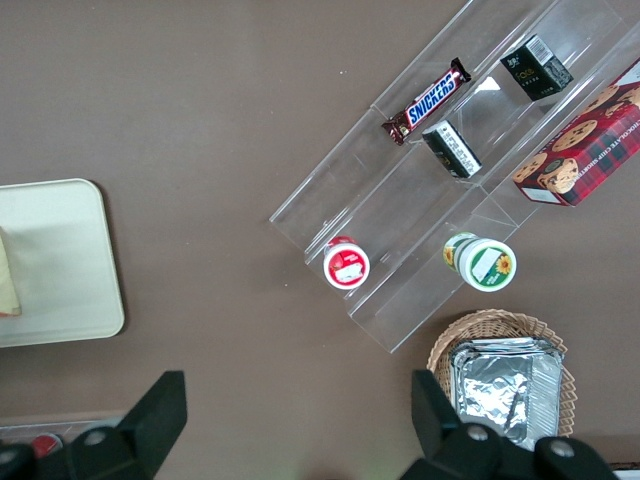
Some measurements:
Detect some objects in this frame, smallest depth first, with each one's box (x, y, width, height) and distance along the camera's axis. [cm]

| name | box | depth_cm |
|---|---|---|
| white plastic bottle | [443, 232, 74, 60] | 38.5 |
| chocolate bar | [422, 121, 60, 57] | 43.7 |
| chocolate bar | [382, 58, 89, 87] | 49.1 |
| foil-wrapped block | [450, 337, 113, 113] | 61.6 |
| clear plastic tray | [271, 0, 369, 352] | 62.2 |
| round wicker basket | [427, 310, 150, 126] | 63.8 |

